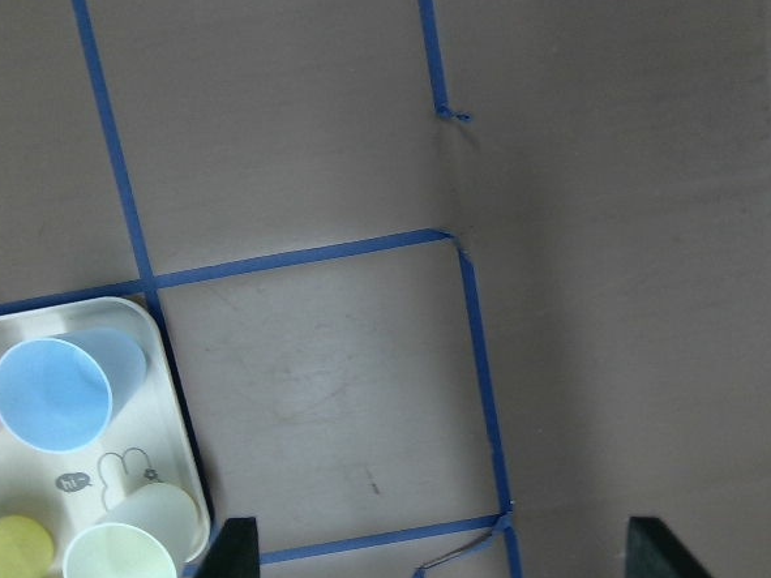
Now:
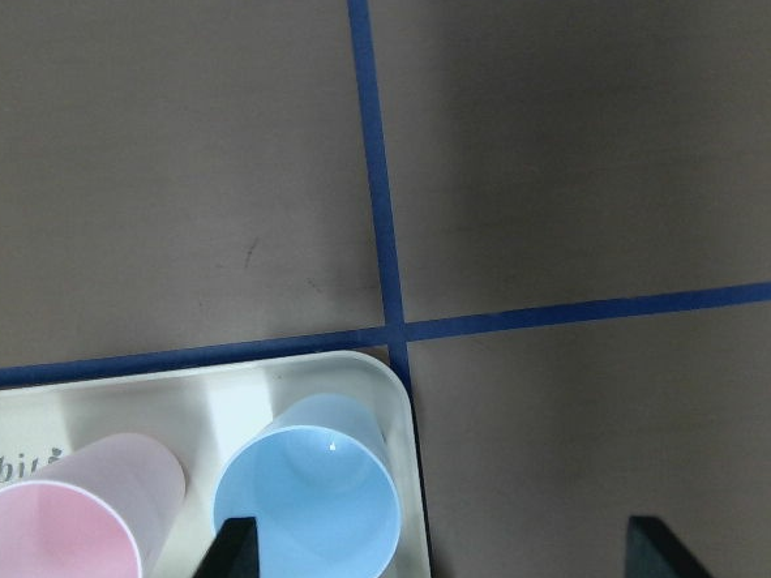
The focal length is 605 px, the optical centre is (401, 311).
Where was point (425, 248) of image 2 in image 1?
[161, 222]
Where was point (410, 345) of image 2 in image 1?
[159, 291]
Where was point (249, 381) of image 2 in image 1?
[50, 323]
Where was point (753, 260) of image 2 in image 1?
[391, 216]
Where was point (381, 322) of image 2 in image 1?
[137, 276]
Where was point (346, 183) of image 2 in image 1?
[99, 180]
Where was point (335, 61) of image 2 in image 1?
[81, 97]
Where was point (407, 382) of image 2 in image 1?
[159, 318]
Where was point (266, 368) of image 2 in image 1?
[60, 313]
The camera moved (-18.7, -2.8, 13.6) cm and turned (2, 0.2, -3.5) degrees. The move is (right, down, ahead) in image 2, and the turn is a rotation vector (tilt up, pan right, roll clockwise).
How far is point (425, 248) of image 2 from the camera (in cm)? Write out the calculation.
Same point in image 1: (161, 222)
Lens distortion: small
Corrected for the turn = (161, 222) rotated by (-2, -0.2, 3.5) degrees = (165, 229)
Disparity in x = 165 - 425 = -260 px
Pixels from centre = 165 - 401 = -236 px
Depth = (focal length * move right - pixels from centre * move ahead) / disparity = (605 * (-18.7) - (-236) * 13.6) / (-260) = (-11313.5 - (-3209.6)) / (-260) = -8103.9 / (-260) = 31.2 cm
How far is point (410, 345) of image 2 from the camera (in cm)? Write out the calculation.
Same point in image 1: (159, 291)
Lens distortion: small
Corrected for the turn = (159, 291) rotated by (-2, -0.2, 3.5) degrees = (158, 297)
Disparity in x = 158 - 410 = -252 px
Pixels from centre = 158 - 401 = -243 px
Depth = (focal length * move right - pixels from centre * move ahead) / disparity = (605 * (-18.7) - (-243) * 13.6) / (-252) = (-11313.5 - (-3304.8)) / (-252) = -8008.7 / (-252) = 31.8 cm
